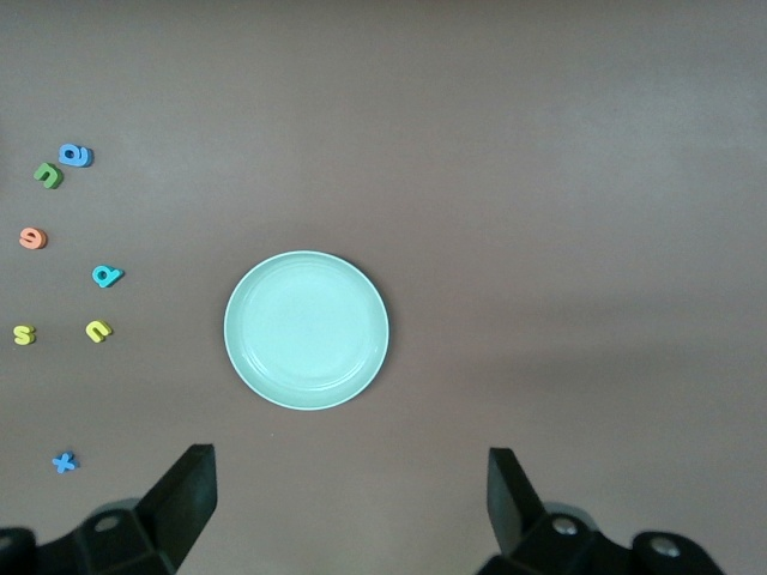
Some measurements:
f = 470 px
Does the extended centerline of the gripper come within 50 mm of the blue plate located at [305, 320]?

no

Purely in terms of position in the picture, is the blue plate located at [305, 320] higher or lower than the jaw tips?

higher

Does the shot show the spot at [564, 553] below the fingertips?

yes

